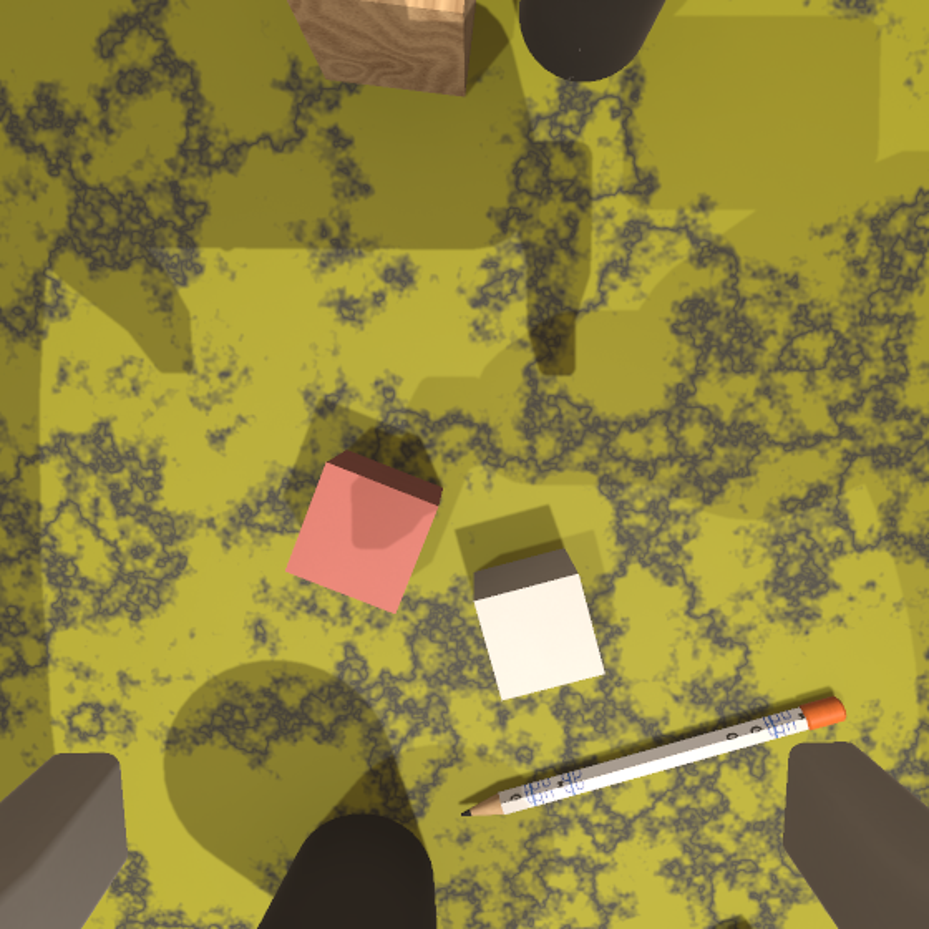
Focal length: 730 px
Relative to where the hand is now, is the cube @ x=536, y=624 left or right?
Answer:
Hmm, right.
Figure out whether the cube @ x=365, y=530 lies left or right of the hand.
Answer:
Left, no doubt.
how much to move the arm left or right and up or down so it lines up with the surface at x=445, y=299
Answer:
0.3 cm left and 7.9 cm up to line up with the surface at x=445, y=299.
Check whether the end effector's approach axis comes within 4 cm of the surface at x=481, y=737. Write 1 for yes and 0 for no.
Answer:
0
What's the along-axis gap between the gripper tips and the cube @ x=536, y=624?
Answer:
About 10.2 cm along the axis.
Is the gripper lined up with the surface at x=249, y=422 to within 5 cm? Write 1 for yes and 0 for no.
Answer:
0
